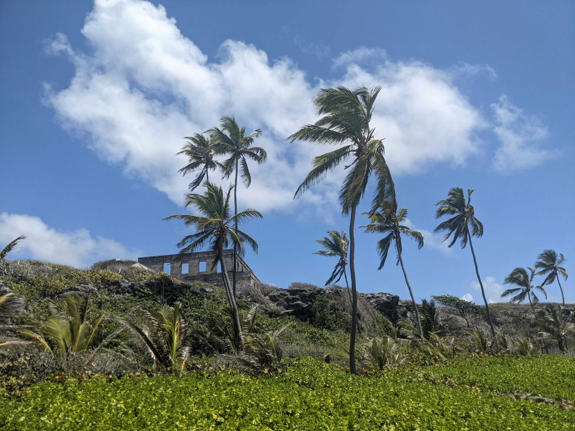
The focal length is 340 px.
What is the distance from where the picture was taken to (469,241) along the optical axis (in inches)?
1056

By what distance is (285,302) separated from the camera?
931 inches

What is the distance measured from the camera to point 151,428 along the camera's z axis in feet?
16.9

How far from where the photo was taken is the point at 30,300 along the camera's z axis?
1612cm

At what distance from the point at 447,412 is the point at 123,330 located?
1043cm

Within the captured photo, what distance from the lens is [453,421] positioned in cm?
594

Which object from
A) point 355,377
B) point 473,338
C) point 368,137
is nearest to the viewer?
point 355,377

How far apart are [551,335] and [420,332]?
10275 mm

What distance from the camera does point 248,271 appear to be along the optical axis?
26031 mm

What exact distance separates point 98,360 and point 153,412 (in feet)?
19.1

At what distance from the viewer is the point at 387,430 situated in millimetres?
5324

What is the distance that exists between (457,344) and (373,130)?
51.0ft

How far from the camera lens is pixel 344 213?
50.0 feet

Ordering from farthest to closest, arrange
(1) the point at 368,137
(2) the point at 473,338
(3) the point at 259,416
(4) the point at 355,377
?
(2) the point at 473,338 > (1) the point at 368,137 > (4) the point at 355,377 > (3) the point at 259,416

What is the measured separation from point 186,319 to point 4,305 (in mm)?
9231

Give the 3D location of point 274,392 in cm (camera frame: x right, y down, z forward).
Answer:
(-30, 400, 774)

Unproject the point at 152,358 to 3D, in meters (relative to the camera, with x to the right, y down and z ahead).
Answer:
(-4.31, 4.56, 10.90)

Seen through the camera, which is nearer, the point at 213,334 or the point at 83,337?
the point at 83,337

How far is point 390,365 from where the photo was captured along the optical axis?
13.4m

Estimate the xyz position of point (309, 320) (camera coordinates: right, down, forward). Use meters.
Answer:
(1.46, 6.85, 22.38)

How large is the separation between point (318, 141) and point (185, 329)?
928 cm

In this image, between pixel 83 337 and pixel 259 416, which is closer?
pixel 259 416

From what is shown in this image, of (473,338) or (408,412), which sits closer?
(408,412)
